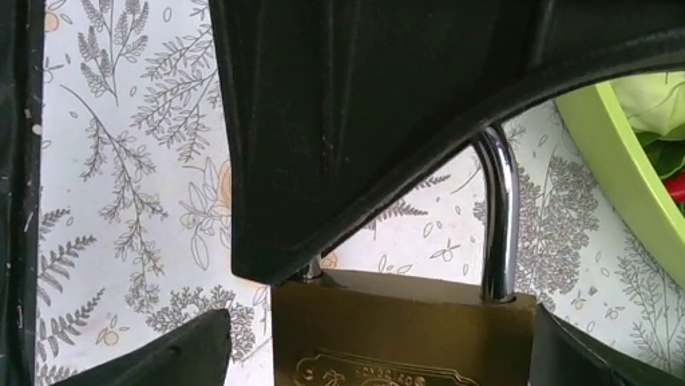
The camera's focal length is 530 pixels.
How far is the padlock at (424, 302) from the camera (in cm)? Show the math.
Real size ≈ 6.2 cm
Opposite edges: (276, 287), (533, 314)
Size in the image = sqrt((533 - 276)^2 + (314 - 287)^2) = 258 px
Distance from the camera = focal length * real size / size in the image = 530 * 6.2 / 258 = 12.7 cm
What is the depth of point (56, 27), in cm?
28.0
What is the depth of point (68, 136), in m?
0.283
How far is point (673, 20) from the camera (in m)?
0.080
